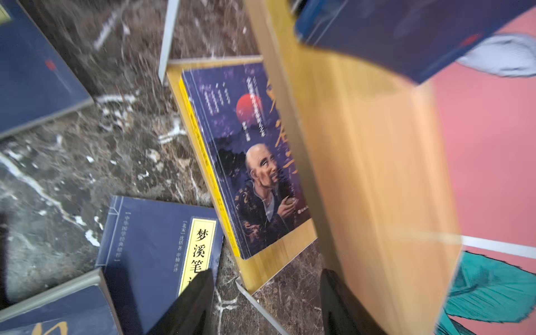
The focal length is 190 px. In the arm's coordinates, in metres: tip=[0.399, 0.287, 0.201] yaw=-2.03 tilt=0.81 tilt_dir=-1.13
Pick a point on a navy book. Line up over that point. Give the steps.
Navy book: at (162, 240)
Where the gripper would land: (189, 233)
Error right in the image ≈ -0.029 m
Error up in the image ≈ -0.005 m
Image right, in the arm's axes = (cos(yaw), sin(yaw)) = (cos(-2.03), sin(-2.03)) = (-0.443, -0.896)
Image up, in the arm's axes = (-sin(yaw), cos(yaw)) = (0.896, -0.443)
Move = error right * image right + error up * image up = -0.029 * (-0.443, -0.896) + (-0.005) * (0.896, -0.443) = (0.008, 0.028) m
Target = tip + move = (0.399, 0.287) + (0.008, 0.028) = (0.407, 0.315) m
Length of the move = sqrt(0.008^2 + 0.028^2) = 0.029 m
Already lined up (within 0.02 m)? 0.029 >= 0.02, so no
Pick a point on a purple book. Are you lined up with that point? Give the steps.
Purple book: at (229, 92)
Where the gripper would land: (189, 233)
Error right in the image ≈ 0.024 m
Error up in the image ≈ 0.152 m
Image right, in the arm's axes = (cos(yaw), sin(yaw)) = (cos(-2.03), sin(-2.03)) = (-0.443, -0.896)
Image up, in the arm's axes = (-sin(yaw), cos(yaw)) = (0.896, -0.443)
Move = error right * image right + error up * image up = 0.024 * (-0.443, -0.896) + 0.152 * (0.896, -0.443) = (0.126, -0.089) m
Target = tip + move = (0.399, 0.287) + (0.126, -0.089) = (0.525, 0.198) m
Length of the move = sqrt(0.126^2 + (-0.089)^2) = 0.154 m
Lined up (within 0.02 m)? 0.154 >= 0.02, so no
